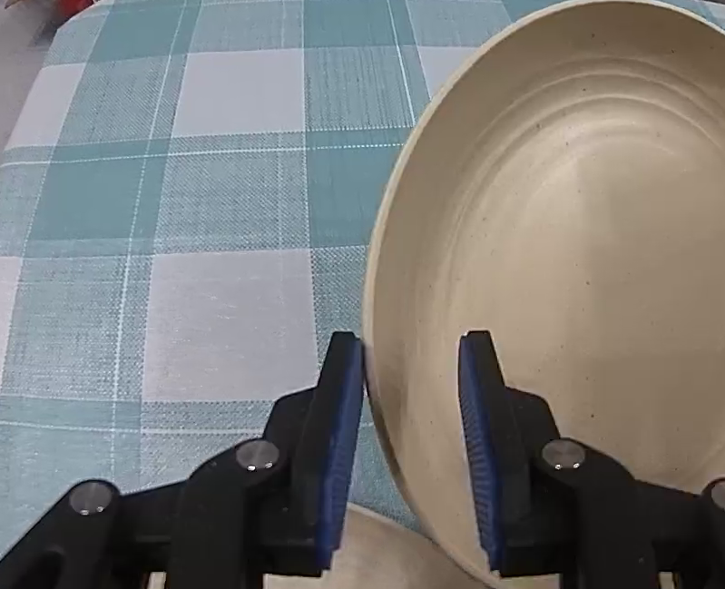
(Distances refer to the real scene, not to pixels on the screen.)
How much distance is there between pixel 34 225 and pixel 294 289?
0.143 m

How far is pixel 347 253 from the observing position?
254mm

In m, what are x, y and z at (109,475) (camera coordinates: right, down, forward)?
(-0.101, 0.075, 0.200)

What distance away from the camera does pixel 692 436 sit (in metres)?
0.162

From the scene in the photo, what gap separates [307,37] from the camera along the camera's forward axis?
0.326 m

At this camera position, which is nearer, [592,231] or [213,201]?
[592,231]

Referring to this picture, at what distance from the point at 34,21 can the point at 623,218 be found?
51.28 inches

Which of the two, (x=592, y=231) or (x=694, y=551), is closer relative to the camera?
(x=694, y=551)

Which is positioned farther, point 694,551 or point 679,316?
point 679,316

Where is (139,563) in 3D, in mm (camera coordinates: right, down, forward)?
(-35, 43, 75)

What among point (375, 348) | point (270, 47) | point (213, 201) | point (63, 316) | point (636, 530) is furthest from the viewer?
point (270, 47)

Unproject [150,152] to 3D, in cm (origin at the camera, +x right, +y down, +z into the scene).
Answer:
(-11.5, -7.2, 27.6)

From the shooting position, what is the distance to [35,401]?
8.28 inches

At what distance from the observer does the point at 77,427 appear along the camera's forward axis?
207mm

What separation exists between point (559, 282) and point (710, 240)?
0.206ft

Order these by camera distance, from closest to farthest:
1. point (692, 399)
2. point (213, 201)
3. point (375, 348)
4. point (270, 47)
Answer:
1. point (375, 348)
2. point (692, 399)
3. point (213, 201)
4. point (270, 47)

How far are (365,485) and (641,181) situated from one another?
149 millimetres

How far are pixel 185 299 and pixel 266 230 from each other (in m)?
0.050

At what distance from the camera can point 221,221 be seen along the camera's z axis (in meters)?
0.258

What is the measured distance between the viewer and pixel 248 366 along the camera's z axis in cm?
22.6

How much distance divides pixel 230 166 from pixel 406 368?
17.1 centimetres

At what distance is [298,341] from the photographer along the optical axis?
233 mm

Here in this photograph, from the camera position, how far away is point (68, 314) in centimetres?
23.1
